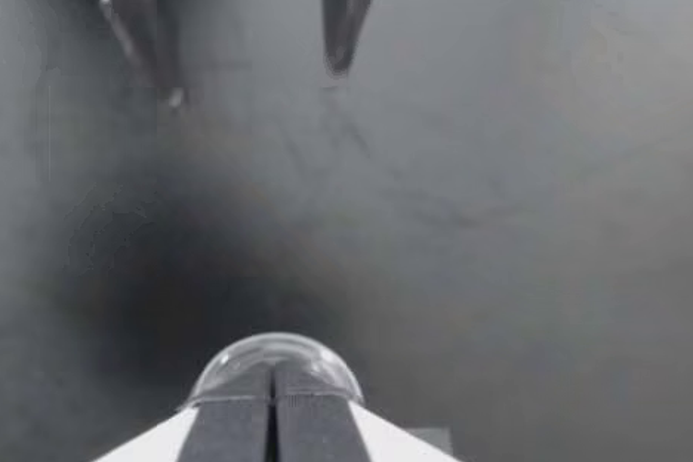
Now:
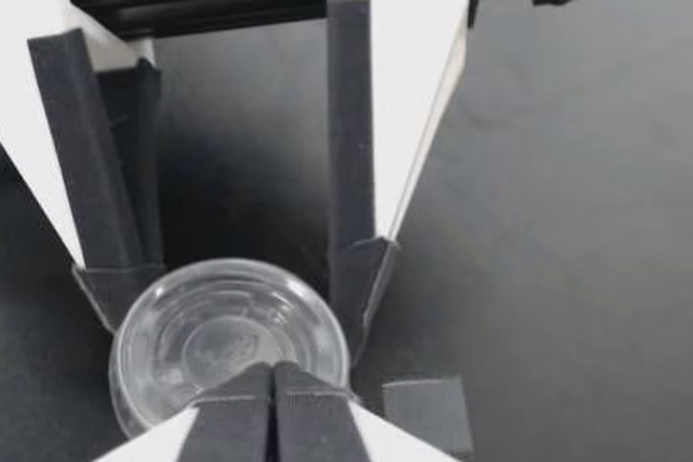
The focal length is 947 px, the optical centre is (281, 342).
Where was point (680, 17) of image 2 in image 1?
[626, 130]
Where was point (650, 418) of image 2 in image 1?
[600, 455]
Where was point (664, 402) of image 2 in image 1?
[611, 442]
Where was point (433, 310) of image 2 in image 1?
[427, 373]
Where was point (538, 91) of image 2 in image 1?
[510, 195]
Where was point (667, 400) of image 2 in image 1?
[613, 441]
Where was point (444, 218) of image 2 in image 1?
[436, 300]
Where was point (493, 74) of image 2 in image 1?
[474, 183]
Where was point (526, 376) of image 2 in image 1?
[501, 424]
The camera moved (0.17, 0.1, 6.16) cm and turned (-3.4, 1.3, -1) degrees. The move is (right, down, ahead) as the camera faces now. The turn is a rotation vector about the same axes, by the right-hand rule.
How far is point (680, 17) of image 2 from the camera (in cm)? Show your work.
Match in image 1: (626, 130)
Lens distortion: small
With the camera's turn undone = (626, 130) rotated by (3.4, -1.3, 1) degrees = (611, 78)
Disparity in x = 611 - 680 = -69 px
Pixels from centre = 611 - 281 = 330 px
Depth = (focal length × move right - pixels from centre × move ahead) / disparity = (947 × 0.17 - 330 × 6.16) / (-69) = (160.99 - 2032.8) / (-69) = -1871.81 / (-69) = 27.1 cm
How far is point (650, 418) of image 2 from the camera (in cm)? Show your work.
Match in image 1: (600, 455)
Lens distortion: small
With the camera's turn undone = (600, 455) rotated by (3.4, -1.3, 1) degrees = (573, 403)
Disparity in x = 573 - 650 = -77 px
Pixels from centre = 573 - 281 = 292 px
Depth = (focal length × move right - pixels from centre × move ahead) / disparity = (947 × 0.17 - 292 × 6.16) / (-77) = (160.99 - 1798.72) / (-77) = -1637.73 / (-77) = 21.3 cm
